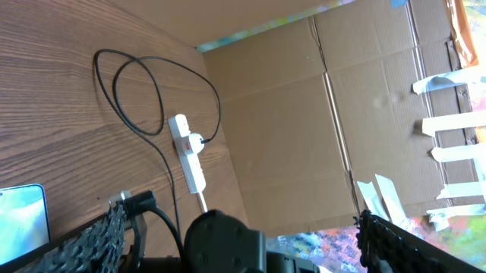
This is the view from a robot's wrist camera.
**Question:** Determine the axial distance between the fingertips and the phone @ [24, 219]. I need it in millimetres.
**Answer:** 129 millimetres along the approach axis.

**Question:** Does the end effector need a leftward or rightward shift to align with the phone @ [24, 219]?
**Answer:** left

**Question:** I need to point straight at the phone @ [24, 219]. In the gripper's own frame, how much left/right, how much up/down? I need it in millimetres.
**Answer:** The gripper should go 239 millimetres to the left and 127 millimetres down.

